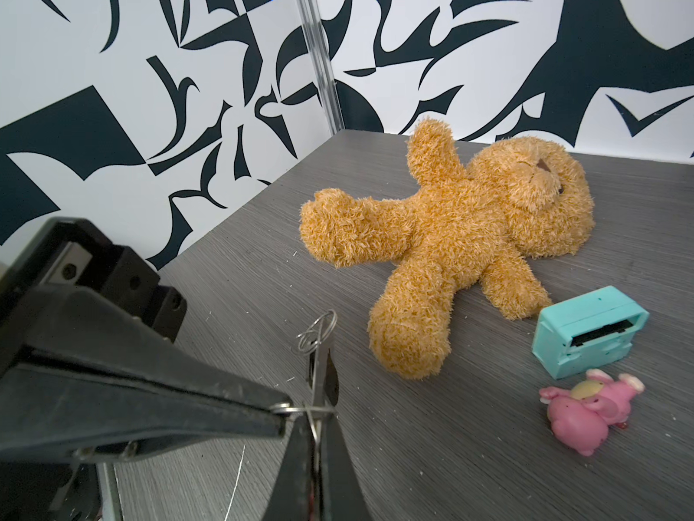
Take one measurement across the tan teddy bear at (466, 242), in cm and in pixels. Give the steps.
True size ≈ 20.5 cm
Opposite edges: (408, 150), (514, 318)
Size in pixels = √((514 - 408)² + (318 - 150)²) = 199 px
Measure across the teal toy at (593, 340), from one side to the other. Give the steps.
True size ≈ 6.2 cm
Opposite edges: (578, 296), (602, 365)
Size in pixels = √((602 - 578)² + (365 - 296)²) = 73 px
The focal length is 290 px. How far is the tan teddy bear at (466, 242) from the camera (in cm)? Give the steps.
Depth = focal length × true size / size in pixels = 290 × 20.5 / 199 = 29.9 cm
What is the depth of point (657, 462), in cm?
20.2
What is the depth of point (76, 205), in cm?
53.8
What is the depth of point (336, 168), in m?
0.646
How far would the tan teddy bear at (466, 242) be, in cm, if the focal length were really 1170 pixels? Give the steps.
Depth = focal length × true size / size in pixels = 1170 × 20.5 / 199 = 120.5 cm
